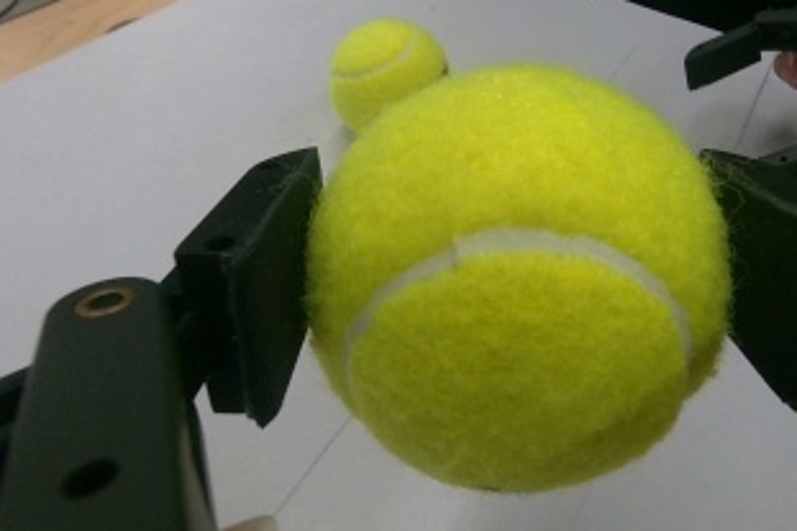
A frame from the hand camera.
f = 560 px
The picture puts the yellow-green tennis ball at column 518, row 247 at a depth of three inches.
